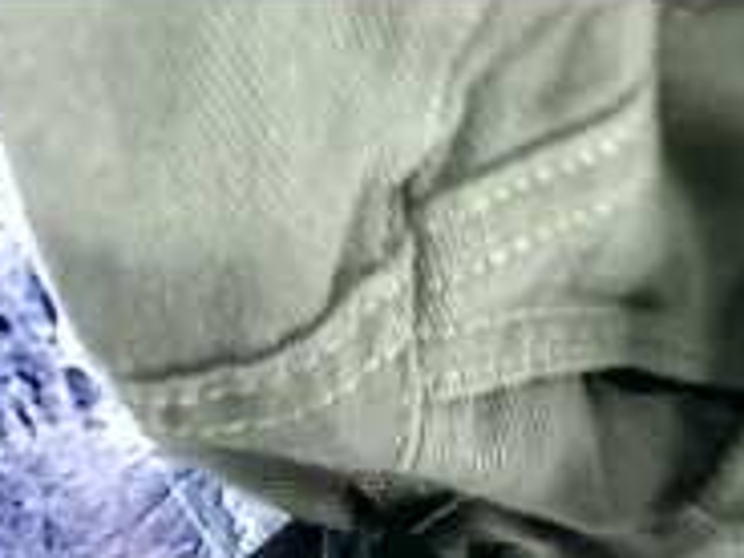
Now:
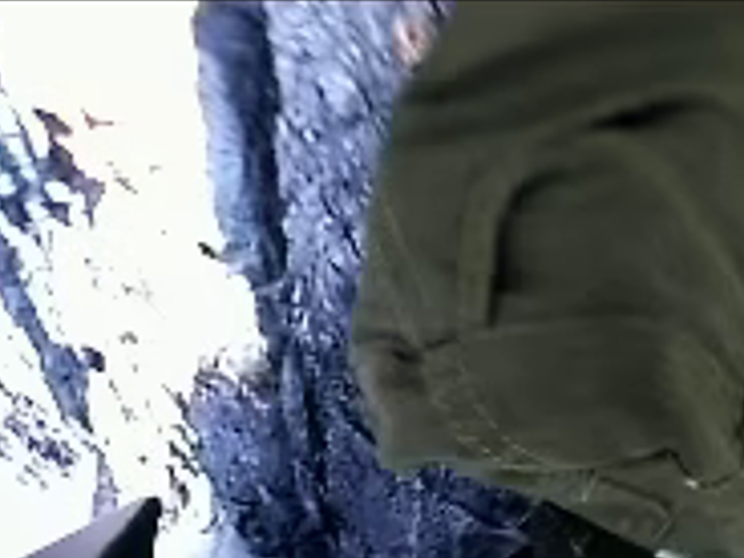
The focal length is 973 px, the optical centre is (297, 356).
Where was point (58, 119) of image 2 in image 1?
out of view
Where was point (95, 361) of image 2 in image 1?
out of view
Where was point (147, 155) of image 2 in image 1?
out of view
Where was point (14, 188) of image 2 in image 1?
out of view
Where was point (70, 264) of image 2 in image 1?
out of view
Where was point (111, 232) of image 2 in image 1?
out of view
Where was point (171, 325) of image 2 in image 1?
out of view
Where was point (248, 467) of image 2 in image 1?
out of view
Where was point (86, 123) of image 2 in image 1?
out of view
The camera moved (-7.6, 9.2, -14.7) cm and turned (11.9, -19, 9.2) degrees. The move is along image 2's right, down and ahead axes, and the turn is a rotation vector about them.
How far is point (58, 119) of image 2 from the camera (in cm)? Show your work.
In image 1: out of view, so can't triangulate
Depth by eye ≈ 28.9 cm
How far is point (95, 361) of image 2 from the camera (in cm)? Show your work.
In image 1: out of view, so can't triangulate
Depth by eye ≈ 31.0 cm
